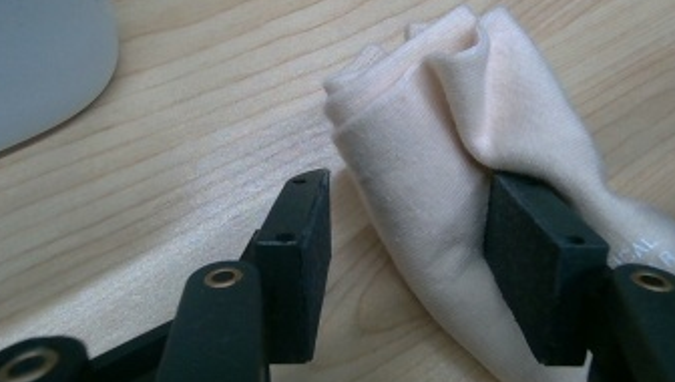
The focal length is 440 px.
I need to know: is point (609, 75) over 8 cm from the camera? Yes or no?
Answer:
Yes
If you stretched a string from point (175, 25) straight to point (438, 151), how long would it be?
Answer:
10.5 cm
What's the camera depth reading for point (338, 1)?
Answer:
15.8 cm
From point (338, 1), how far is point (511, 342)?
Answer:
12.8 cm
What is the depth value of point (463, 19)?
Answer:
8.8 cm
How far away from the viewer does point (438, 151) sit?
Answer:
8.8 cm
